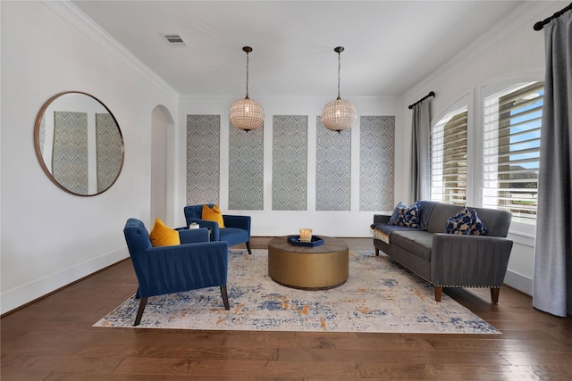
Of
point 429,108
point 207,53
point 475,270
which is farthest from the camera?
point 429,108

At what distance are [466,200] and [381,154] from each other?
2.24 meters

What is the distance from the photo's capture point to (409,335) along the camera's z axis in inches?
79.4

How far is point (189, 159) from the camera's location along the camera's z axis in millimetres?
5789

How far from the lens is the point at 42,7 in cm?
262

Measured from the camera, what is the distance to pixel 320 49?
12.0 ft

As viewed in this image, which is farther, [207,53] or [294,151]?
[294,151]

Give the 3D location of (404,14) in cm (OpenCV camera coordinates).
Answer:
(134, -199, 291)

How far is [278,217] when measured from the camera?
18.9 ft

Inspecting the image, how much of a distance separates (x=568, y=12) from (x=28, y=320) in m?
5.48

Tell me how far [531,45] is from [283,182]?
4238 mm

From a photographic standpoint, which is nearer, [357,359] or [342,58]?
[357,359]

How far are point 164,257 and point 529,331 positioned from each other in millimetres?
3056

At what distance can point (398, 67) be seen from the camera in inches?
168

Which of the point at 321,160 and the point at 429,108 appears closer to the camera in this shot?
the point at 429,108

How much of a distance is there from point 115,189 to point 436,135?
5363 millimetres

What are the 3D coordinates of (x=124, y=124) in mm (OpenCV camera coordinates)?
(-2458, -1008, 3922)

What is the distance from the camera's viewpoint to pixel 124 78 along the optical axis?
3910mm

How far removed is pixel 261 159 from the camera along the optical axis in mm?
5742

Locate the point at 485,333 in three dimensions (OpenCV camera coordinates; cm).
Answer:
(160, 114, 206)

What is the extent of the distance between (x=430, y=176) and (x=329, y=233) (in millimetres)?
2316

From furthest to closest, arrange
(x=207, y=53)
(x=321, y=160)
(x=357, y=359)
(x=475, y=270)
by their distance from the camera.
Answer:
(x=321, y=160), (x=207, y=53), (x=475, y=270), (x=357, y=359)

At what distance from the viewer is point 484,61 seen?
348 centimetres
